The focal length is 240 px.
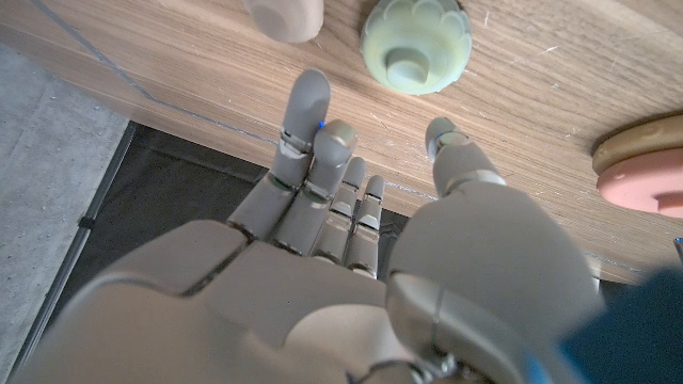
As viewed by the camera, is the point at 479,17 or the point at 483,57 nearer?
the point at 479,17

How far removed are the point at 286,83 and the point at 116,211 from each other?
67.3 cm

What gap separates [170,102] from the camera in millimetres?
405

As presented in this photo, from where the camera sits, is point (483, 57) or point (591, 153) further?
point (591, 153)

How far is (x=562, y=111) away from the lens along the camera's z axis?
0.167m

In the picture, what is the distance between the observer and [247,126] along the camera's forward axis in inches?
15.57

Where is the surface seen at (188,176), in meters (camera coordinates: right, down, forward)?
(-0.426, -0.060, 0.647)

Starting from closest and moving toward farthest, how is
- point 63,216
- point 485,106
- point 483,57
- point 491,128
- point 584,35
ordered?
point 584,35 < point 483,57 < point 485,106 < point 491,128 < point 63,216

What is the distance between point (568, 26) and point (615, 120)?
0.089m

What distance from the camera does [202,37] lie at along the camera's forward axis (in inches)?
8.37

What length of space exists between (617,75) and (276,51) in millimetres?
225

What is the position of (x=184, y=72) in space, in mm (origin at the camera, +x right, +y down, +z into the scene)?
(-191, -141, 283)

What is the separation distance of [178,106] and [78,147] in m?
0.362

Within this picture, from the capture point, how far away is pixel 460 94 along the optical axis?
0.182 metres

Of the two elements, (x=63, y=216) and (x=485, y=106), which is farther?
(x=63, y=216)

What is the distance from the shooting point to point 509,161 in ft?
0.820

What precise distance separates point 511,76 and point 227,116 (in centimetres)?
37.5

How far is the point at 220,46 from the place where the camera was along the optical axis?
21.7 centimetres

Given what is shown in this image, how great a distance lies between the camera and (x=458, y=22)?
0.119 metres

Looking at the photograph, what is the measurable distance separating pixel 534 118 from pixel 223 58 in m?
0.277

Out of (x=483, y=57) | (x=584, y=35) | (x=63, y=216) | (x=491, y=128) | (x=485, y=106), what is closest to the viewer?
(x=584, y=35)

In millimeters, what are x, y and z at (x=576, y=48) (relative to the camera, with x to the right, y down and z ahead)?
(122, -74, 125)

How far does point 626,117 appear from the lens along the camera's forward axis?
0.156 metres
